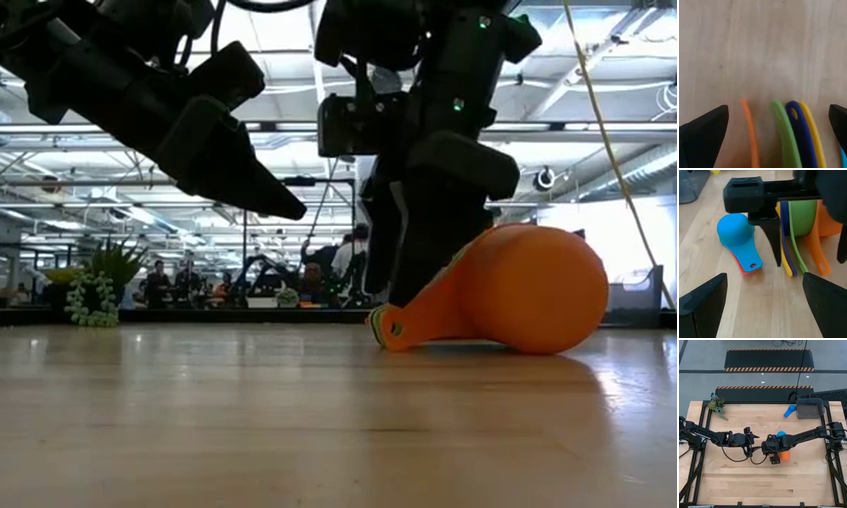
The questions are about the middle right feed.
gripper-frame offset to the green cup @ (802, 216)? Report lengths in millimetres.
right: 55; up: 36; forward: 106

How far ahead of the fingertips, along the gripper's axis, is the red cup @ (743, 272)? Report lengths in millimetres. Digits only.
108

how far left or right do the fingers have to go to be in line with the red cup @ (743, 272)
Report lengths in millimetres.
left: 24

